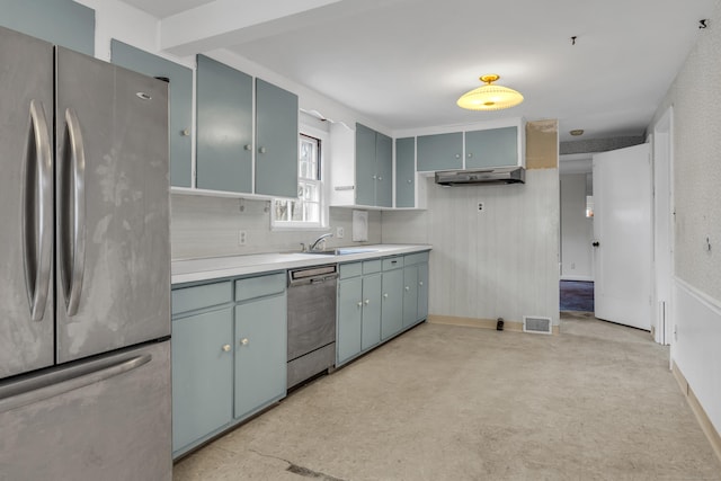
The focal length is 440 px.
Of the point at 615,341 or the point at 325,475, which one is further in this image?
the point at 615,341

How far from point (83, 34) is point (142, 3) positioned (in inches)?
14.9

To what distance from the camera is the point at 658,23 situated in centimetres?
255

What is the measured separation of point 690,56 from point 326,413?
3.33 m

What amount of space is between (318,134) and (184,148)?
2.00m

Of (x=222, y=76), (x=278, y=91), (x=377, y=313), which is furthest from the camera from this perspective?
(x=377, y=313)

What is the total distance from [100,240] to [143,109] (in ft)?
1.70

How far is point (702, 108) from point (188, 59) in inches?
120

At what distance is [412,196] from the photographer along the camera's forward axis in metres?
5.19

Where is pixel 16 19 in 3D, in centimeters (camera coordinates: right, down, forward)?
(-139, -89, 180)

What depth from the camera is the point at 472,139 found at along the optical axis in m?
4.86

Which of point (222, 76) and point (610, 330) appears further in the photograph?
point (610, 330)

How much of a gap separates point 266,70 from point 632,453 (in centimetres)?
323

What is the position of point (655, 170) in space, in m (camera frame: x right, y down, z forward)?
(2.93, -0.70, 4.43)

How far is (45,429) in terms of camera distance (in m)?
1.38

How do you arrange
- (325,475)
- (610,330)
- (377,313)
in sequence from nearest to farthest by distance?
(325,475), (377,313), (610,330)

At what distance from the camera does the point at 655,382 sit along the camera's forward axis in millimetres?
3297

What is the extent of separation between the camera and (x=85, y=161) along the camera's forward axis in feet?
4.85

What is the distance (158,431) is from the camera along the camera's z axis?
174 centimetres

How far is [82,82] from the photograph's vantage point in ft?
4.84

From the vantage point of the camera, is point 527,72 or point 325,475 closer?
point 325,475

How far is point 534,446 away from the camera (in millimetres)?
2338

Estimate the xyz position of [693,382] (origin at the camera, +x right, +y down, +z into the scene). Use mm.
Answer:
(2113, 901, 2822)
